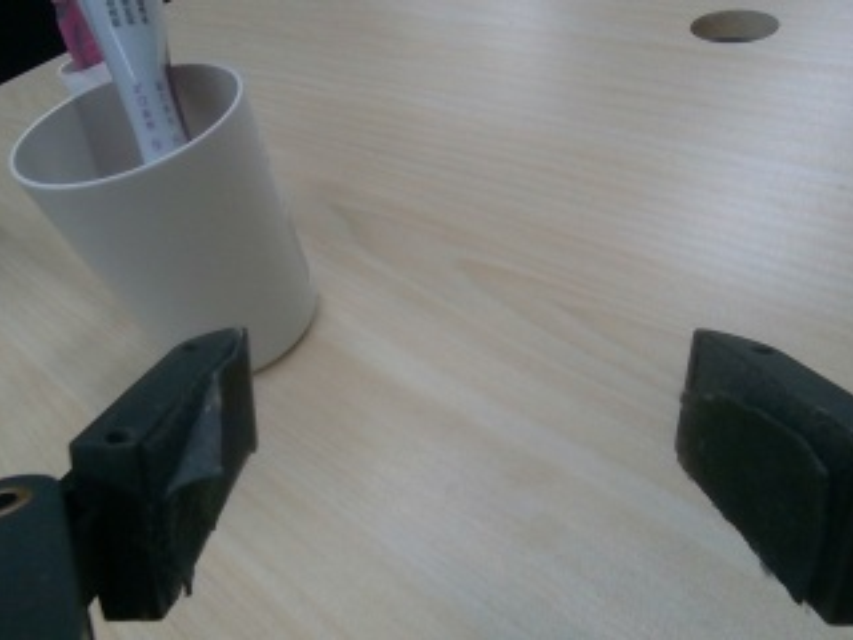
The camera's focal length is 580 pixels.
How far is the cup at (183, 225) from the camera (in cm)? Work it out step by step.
Physical size ≈ 6.7 cm
Edge pixels: (87, 260), (275, 192)
Size in pixels = √((275 − 87)² + (260 − 192)²) = 200 px
Distance from the camera = focal length × physical size / size in pixels = 580 × 6.7 / 200 = 19.4 cm
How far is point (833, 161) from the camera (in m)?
0.26
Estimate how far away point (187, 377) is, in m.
0.08
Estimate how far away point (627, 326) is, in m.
0.22
